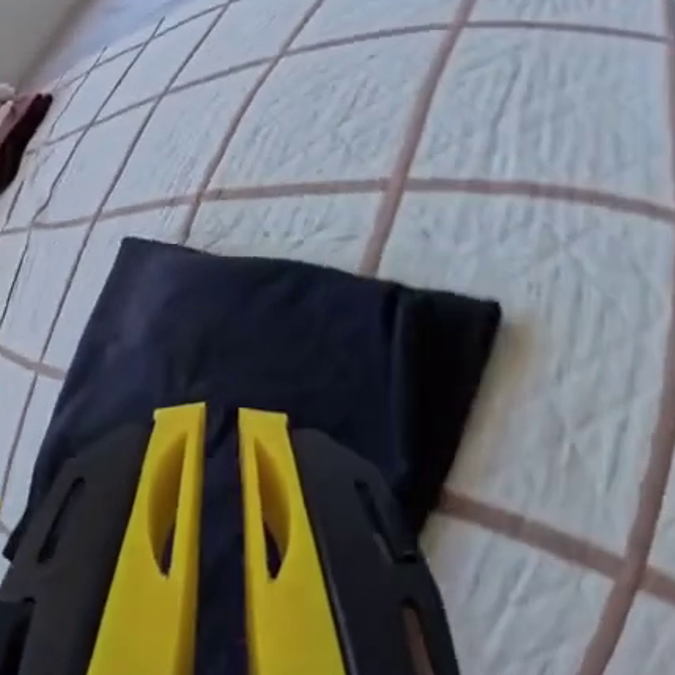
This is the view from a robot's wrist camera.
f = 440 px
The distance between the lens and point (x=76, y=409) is 11.5 inches.
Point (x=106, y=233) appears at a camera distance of 16.0 inches.
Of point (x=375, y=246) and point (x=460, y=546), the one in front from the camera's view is point (x=460, y=546).
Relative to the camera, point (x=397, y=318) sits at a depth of 8.0 inches.
